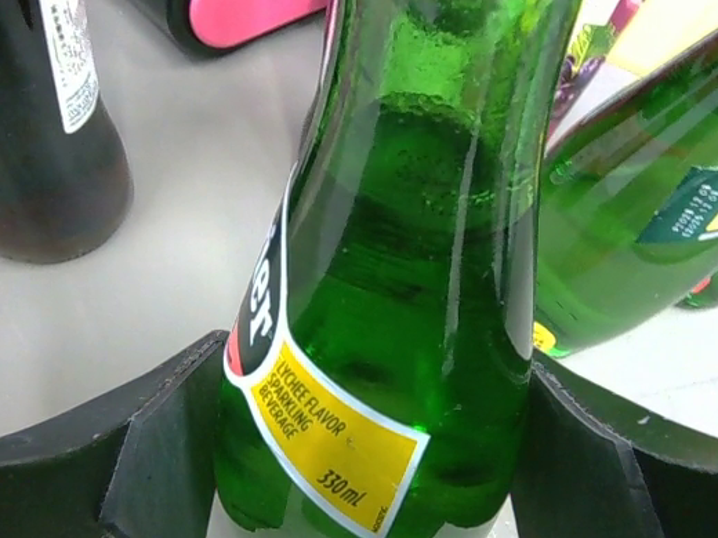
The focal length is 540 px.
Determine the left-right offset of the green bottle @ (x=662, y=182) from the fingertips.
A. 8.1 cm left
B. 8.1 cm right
B. 8.1 cm right
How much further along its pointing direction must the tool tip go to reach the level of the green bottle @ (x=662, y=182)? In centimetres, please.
3.1 cm
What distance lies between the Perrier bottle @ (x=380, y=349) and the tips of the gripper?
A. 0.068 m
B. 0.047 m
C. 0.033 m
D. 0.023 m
A. 0.068 m
